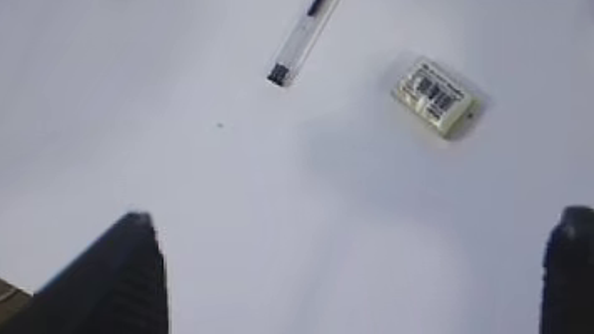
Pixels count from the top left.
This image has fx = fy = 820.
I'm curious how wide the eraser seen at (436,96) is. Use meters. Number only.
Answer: 0.024
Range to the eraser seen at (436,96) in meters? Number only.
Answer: 0.359
